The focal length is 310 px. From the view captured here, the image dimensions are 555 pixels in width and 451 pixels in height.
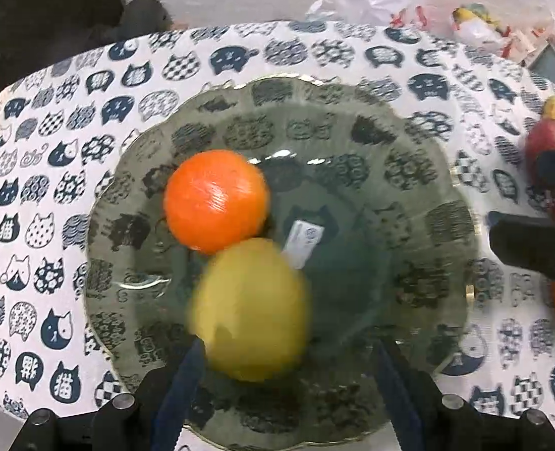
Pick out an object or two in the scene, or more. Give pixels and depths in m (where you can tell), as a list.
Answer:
- orange (216, 200): 0.176 m
- glass plate (430, 232)

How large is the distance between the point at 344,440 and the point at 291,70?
30.7cm

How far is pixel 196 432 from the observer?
0.513 feet

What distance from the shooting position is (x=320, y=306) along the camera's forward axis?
7.95 inches

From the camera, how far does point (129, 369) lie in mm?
175

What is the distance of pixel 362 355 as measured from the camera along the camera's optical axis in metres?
0.184

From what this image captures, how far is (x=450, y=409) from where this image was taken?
0.209 feet

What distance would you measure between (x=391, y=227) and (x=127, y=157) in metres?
0.209

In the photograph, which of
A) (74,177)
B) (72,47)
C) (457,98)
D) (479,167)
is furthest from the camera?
(72,47)

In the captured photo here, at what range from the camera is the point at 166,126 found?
23.4 cm

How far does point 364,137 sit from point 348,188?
0.163 feet

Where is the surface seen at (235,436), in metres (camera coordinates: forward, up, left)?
(0.157, -0.129, 0.027)

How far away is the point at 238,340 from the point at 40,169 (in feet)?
0.966

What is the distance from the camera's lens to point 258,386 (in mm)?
178

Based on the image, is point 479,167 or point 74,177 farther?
point 74,177

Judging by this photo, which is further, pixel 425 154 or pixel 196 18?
pixel 196 18

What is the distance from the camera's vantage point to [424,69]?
252 millimetres

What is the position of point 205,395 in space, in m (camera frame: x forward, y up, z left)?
(0.173, -0.108, 0.048)
